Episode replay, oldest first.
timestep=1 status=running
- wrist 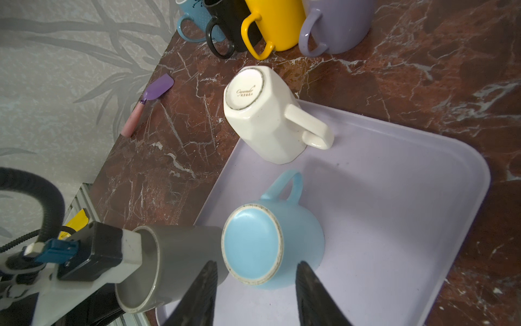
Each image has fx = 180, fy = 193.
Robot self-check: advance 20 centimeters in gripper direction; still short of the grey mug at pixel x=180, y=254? No
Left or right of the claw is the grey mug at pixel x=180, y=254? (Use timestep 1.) I'd say left.
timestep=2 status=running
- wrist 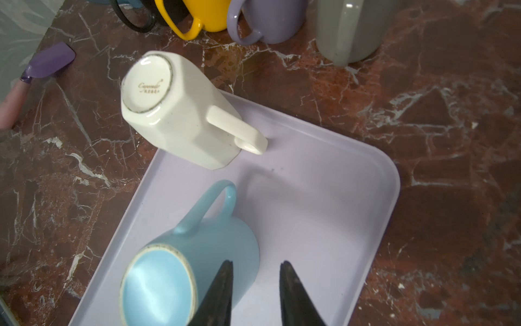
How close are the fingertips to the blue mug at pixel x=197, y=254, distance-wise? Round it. Looks like 4 centimeters.
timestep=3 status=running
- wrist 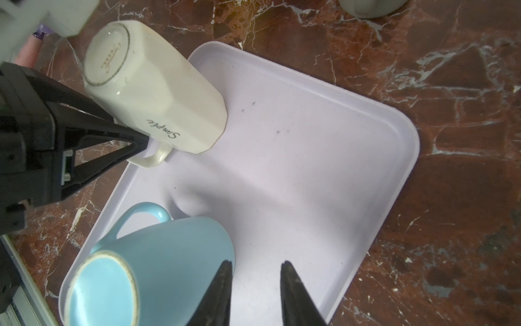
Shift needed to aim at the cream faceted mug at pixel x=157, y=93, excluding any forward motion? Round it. Move 7 centimeters left and 7 centimeters up to align with the cream faceted mug at pixel x=157, y=93.
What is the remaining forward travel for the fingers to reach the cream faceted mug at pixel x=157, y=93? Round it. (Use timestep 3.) About 9 centimeters along the axis.
